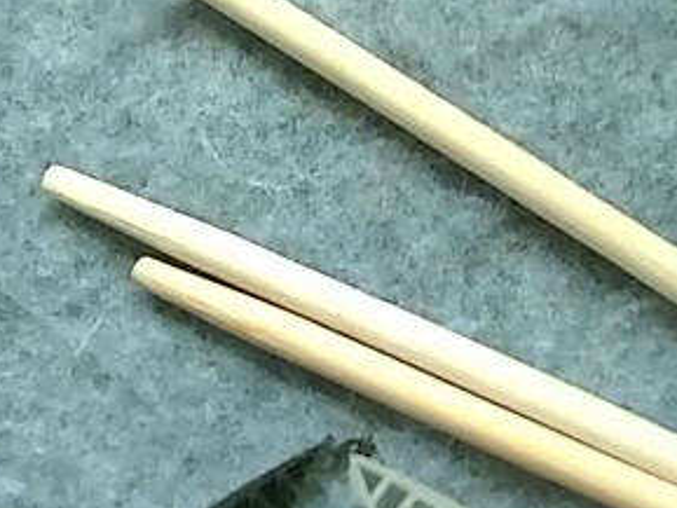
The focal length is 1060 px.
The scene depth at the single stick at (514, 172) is 0.130 m.
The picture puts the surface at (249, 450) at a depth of 0.135 m.
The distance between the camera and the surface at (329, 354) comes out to 0.131 m.
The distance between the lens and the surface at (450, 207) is 0.135 m.
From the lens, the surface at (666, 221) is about 0.131 m away.
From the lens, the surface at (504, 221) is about 0.134 m away.
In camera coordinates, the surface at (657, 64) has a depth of 0.134 m.
